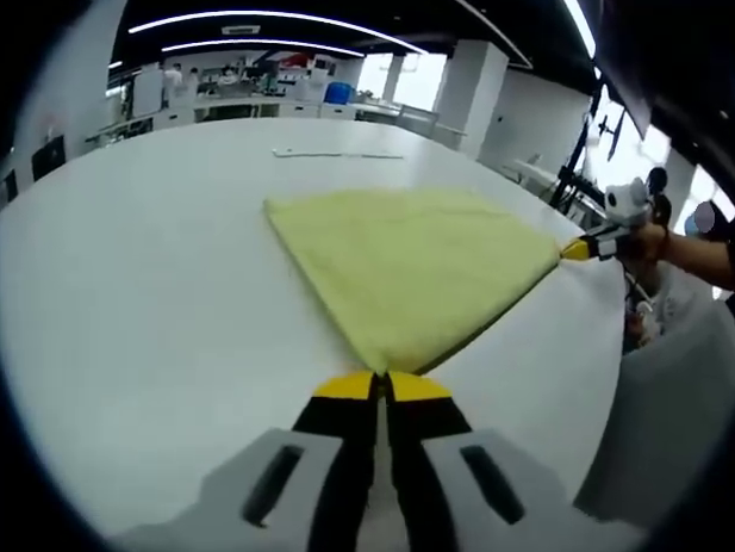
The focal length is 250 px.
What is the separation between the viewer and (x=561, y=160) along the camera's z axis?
10.371ft

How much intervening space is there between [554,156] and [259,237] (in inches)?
200.47

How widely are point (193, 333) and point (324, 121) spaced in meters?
0.965

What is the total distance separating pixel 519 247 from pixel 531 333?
0.503 ft

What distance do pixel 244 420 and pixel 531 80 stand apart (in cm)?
574.5

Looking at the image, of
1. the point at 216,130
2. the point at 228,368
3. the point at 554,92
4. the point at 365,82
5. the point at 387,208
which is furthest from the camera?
the point at 365,82

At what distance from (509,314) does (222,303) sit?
23.1 cm

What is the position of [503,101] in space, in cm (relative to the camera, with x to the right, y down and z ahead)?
(269.0, -348.5, 359.4)

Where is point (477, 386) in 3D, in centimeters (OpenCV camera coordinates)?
(7.0, 7.2, 14.0)

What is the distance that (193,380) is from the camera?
10.6cm

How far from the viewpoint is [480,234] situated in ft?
0.959

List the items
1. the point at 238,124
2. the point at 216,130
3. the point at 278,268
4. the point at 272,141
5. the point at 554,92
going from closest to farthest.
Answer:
the point at 278,268, the point at 272,141, the point at 216,130, the point at 238,124, the point at 554,92

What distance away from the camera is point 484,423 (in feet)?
0.393

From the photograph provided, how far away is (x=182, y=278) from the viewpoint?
157mm

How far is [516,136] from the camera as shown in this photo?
3694mm

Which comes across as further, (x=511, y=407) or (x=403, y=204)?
(x=403, y=204)

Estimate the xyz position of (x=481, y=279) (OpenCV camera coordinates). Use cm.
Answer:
(10.4, 0.4, 21.3)

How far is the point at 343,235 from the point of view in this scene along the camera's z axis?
23.3 cm

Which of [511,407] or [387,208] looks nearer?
[511,407]

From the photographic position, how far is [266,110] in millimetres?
2107

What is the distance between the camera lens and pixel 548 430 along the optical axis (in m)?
0.114

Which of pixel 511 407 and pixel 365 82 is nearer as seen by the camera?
pixel 511 407

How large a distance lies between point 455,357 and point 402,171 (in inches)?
15.86
